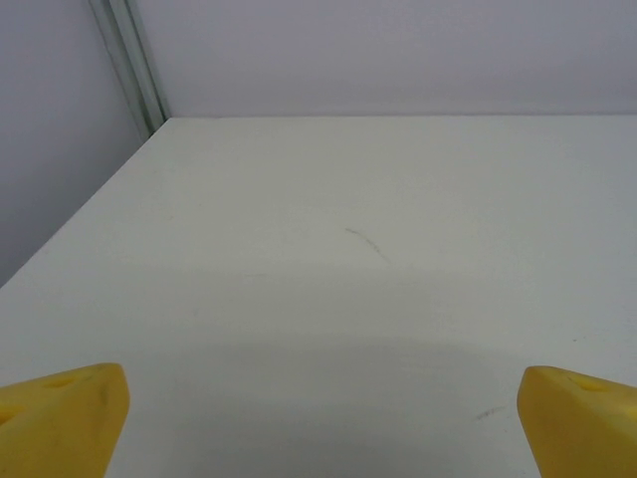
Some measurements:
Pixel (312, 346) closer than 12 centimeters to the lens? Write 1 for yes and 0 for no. 0
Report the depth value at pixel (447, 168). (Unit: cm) 32.2
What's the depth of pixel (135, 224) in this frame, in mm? 296
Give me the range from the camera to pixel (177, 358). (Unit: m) 0.204
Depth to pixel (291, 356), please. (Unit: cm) 20.0
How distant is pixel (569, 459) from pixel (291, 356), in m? 0.141
